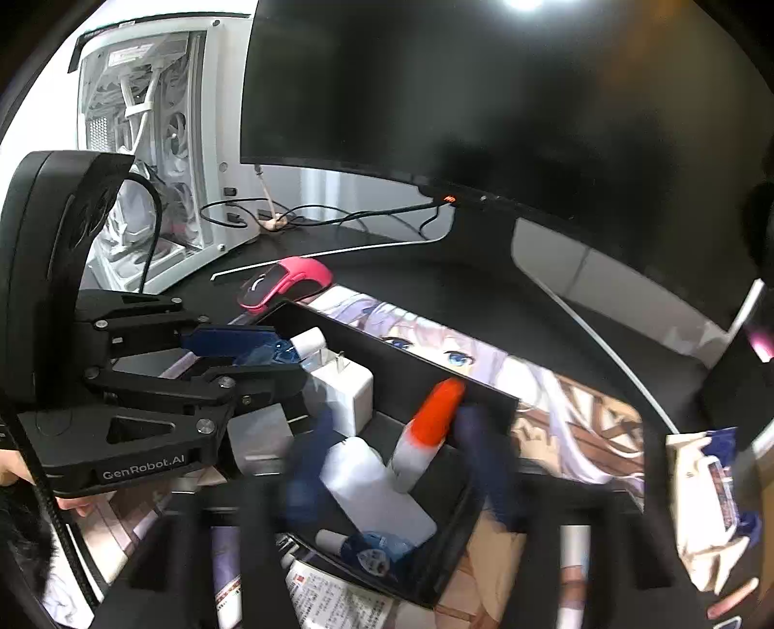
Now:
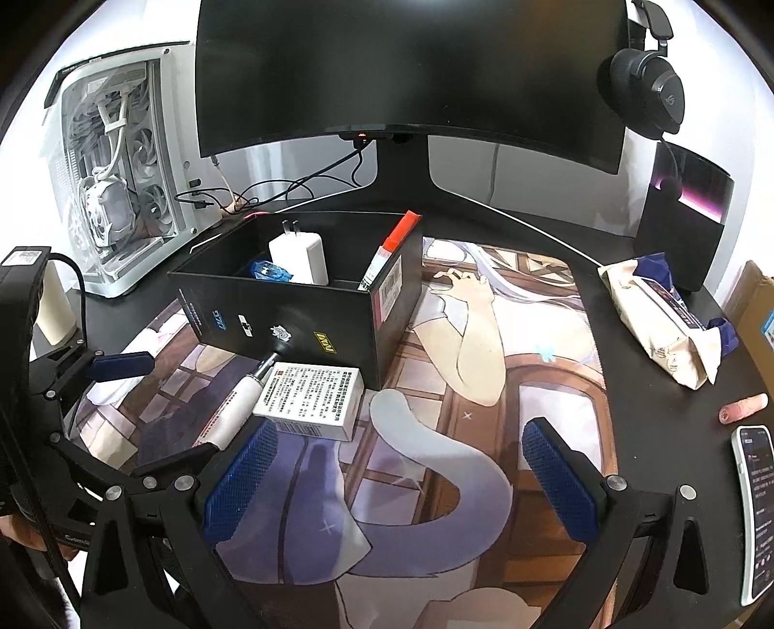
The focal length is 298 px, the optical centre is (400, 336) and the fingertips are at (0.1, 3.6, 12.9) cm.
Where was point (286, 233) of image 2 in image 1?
[331, 359]
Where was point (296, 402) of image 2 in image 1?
[318, 621]
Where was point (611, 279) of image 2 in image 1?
[679, 460]
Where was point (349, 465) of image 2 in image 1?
out of view
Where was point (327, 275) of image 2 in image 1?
[373, 411]
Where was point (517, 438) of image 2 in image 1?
out of view
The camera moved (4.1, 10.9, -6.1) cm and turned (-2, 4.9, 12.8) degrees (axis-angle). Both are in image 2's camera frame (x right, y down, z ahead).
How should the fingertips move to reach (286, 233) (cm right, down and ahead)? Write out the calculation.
Same point in image 1: (331, 359)
Lens distortion: too large to triangulate
Depth ~ 23.7 cm
Right of the camera ~ -10.1 cm
Down from the camera ~ -9.1 cm
Offset = (right, down, depth) - fingertips = (-10.1, -9.1, 23.7) - (0.1, 3.6, 12.9) = (-10.2, -12.7, 10.8) cm
Between the fingers? no
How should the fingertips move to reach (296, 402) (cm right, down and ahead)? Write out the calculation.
Same point in image 1: (318, 621)
Lens distortion: too large to triangulate
Depth ~ 15.5 cm
Right of the camera ~ -5.8 cm
Down from the camera ~ 3.6 cm
Offset = (right, down, depth) - fingertips = (-5.8, 3.6, 15.5) - (0.1, 3.6, 12.9) = (-5.9, 0.0, 2.6) cm
Between the fingers? no
